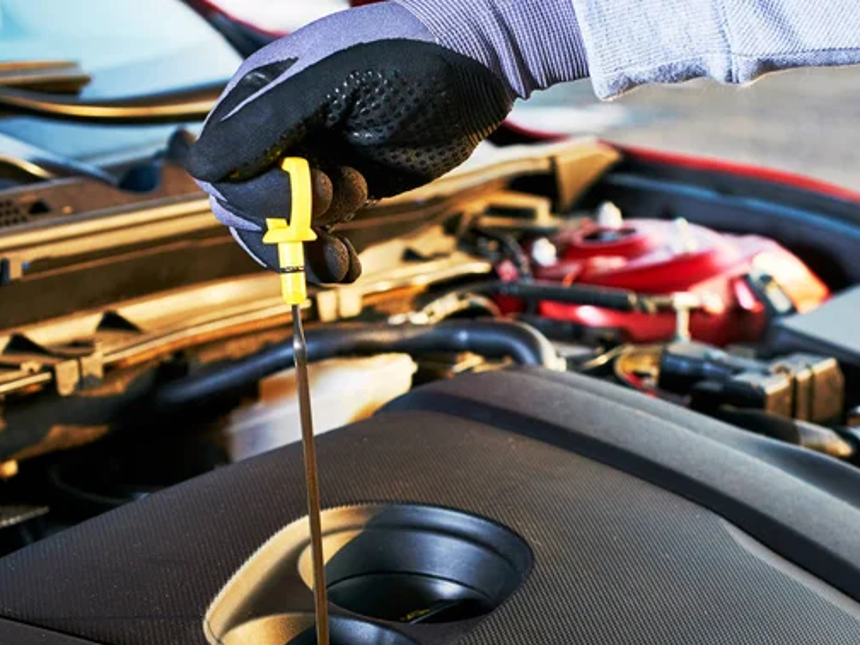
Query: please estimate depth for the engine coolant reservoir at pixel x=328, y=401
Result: 109.9 cm.
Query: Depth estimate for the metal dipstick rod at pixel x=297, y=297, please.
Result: 79.1 cm.
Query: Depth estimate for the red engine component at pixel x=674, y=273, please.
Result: 138.1 cm.
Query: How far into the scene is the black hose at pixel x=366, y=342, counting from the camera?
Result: 110.5 cm.
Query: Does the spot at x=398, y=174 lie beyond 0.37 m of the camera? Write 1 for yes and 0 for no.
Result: 1
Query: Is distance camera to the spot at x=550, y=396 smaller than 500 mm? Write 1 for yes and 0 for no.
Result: 0
